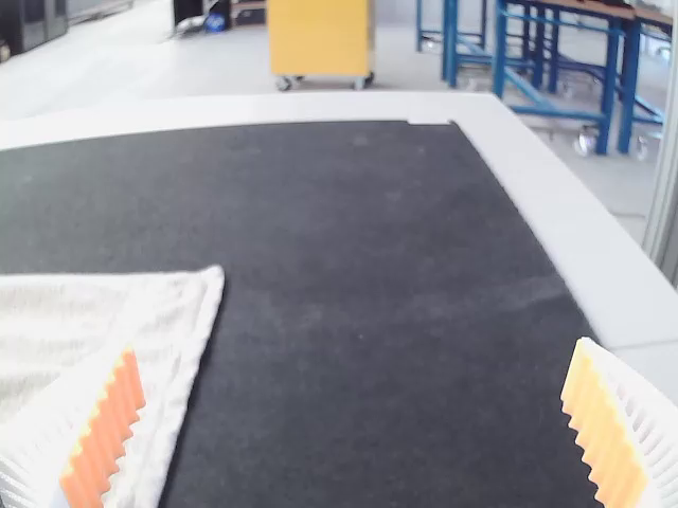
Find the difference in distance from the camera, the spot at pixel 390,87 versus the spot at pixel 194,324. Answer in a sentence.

From the viewpoint, the spot at pixel 390,87 is farther than the spot at pixel 194,324 by approximately 3700 mm.

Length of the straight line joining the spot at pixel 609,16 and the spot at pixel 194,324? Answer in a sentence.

The Euclidean distance from the spot at pixel 609,16 to the spot at pixel 194,324 measures 3271 mm.

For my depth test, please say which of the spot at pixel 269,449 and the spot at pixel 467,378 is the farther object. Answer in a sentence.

As for the spot at pixel 269,449 and the spot at pixel 467,378, the farther away is the spot at pixel 467,378.

